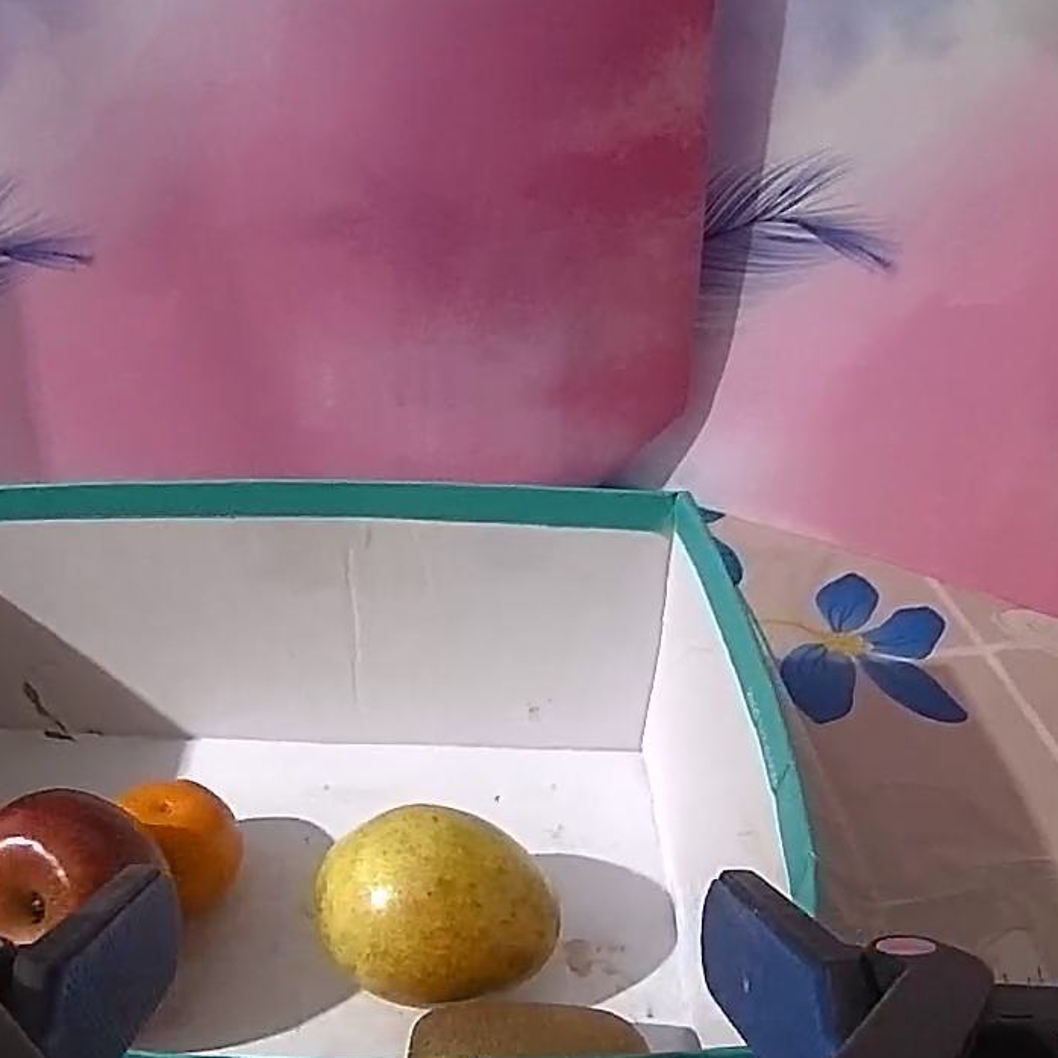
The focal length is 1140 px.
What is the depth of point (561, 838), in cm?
37.1
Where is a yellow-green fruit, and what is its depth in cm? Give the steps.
Position in the image: (432, 905)
Edge pixels: (319, 921), (546, 883)
Size in pixels = sqrt((546 - 319)^2 + (921 - 883)^2) = 230 px
Real size: about 6.3 cm
Depth = focal length * real size / size in pixels = 1140 * 6.3 / 230 = 31.2 cm
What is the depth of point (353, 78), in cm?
41.4
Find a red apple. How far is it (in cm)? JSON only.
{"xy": [53, 843], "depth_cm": 28.0}
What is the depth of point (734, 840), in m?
0.285
